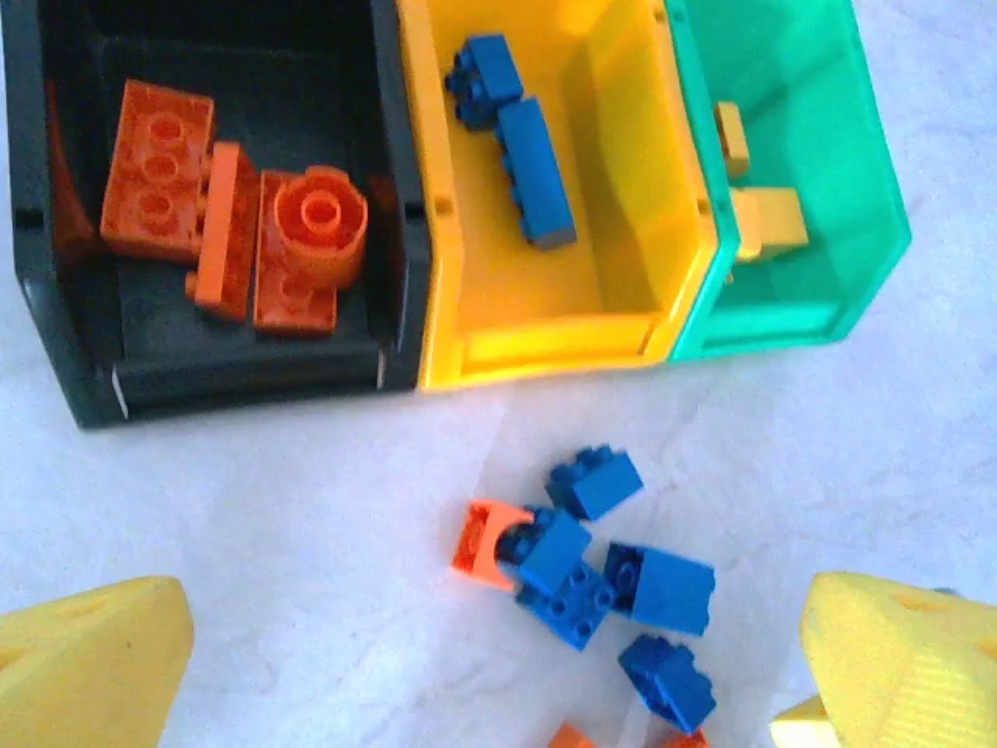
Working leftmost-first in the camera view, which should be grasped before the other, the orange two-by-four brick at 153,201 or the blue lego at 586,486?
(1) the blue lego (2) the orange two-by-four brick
(2)
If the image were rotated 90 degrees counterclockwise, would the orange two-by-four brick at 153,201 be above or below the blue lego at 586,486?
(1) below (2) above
(1)
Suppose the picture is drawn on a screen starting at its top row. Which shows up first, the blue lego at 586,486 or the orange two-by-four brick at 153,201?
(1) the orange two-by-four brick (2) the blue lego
(1)
